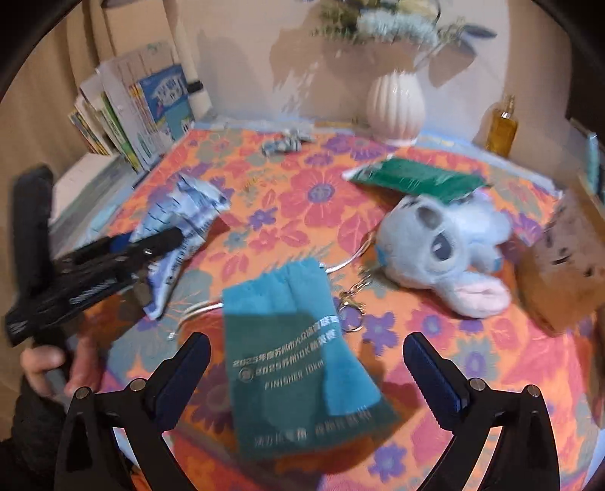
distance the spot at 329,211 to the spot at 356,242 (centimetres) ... 4.7
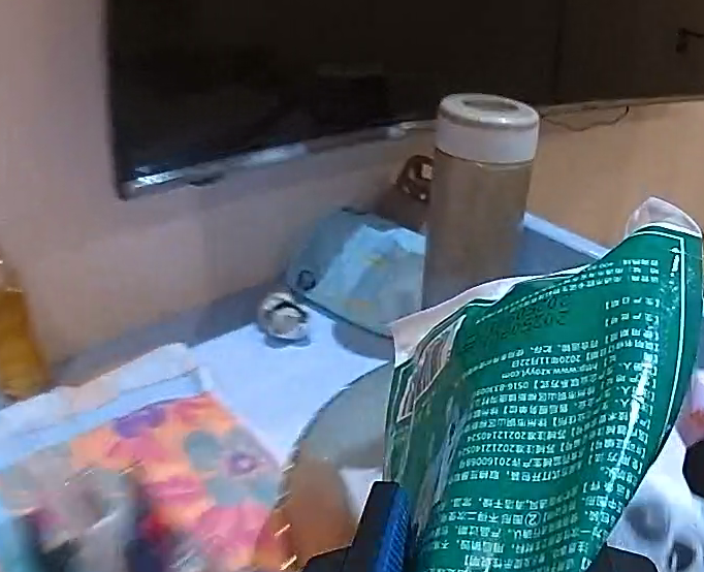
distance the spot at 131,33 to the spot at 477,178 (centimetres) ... 24.1
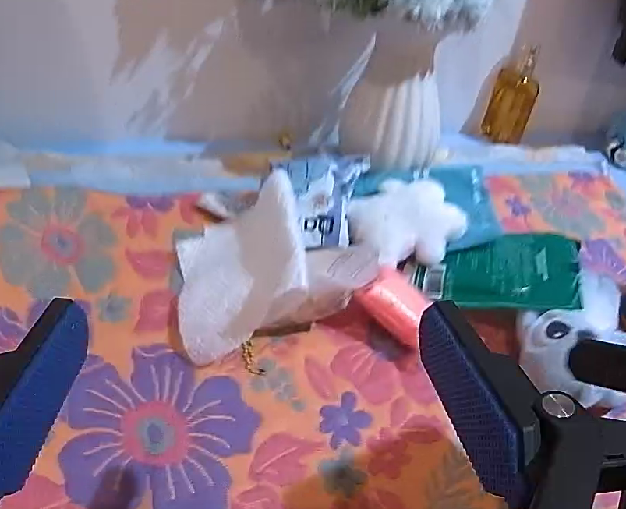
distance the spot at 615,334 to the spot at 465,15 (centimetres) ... 26.6
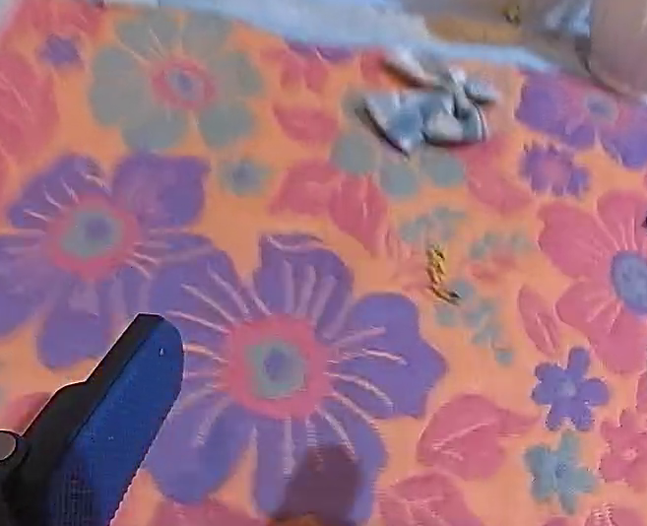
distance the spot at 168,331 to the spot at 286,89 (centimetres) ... 22.0
